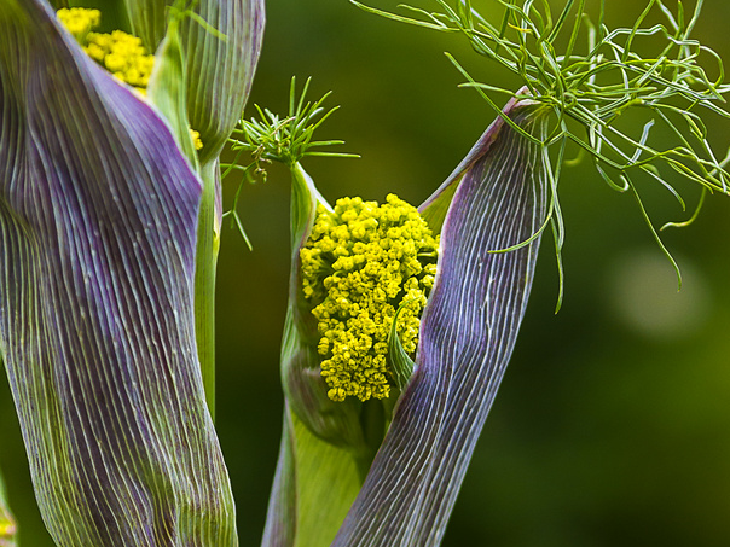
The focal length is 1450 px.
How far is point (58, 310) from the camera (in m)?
0.167
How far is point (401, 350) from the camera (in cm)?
17.6
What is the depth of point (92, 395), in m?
0.169
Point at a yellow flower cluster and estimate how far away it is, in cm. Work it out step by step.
Position in the image: (365, 289)
Opposite edges: (353, 396), (389, 195)
Size in pixels = √((389 − 353)² + (396 − 195)²) = 204 px
Actual size ≈ 2.5 cm
Distance from the camera = focal length × actual size ÷ size in pixels = 1450 × 2.5 ÷ 204 = 17.8 cm
